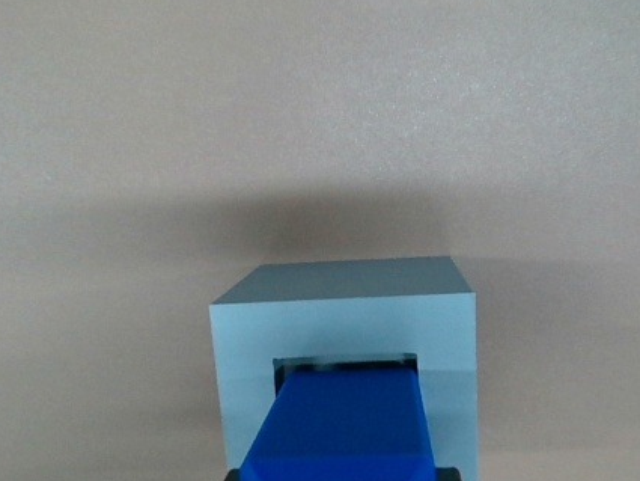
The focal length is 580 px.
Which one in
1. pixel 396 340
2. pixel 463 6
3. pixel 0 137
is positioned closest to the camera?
pixel 396 340

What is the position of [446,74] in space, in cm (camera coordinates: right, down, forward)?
(5.6, -7.3, 25.8)

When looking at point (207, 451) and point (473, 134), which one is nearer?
point (473, 134)

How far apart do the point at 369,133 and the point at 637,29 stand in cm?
12.6

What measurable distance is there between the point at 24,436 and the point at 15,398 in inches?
0.81

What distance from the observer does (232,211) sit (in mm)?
277

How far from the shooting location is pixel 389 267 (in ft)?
0.817

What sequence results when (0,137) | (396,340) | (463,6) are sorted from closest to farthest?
(396,340) → (463,6) → (0,137)

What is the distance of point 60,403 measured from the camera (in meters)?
0.299

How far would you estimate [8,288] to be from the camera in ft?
0.964

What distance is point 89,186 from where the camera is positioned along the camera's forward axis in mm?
283

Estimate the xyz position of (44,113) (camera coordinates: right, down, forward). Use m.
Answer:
(-0.123, -0.056, 0.280)

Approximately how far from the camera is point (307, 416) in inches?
6.47

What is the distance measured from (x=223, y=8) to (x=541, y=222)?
171 millimetres

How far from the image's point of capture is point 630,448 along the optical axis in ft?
0.884

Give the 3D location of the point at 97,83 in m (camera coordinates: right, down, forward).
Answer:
(-0.098, -0.069, 0.276)

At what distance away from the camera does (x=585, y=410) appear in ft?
0.884

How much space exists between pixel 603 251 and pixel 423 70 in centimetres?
11.7

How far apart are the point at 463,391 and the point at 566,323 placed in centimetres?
9.8

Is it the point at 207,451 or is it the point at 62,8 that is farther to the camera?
the point at 207,451

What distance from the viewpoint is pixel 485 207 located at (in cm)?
26.3

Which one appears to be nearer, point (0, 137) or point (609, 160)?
point (609, 160)

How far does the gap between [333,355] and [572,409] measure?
0.478 feet
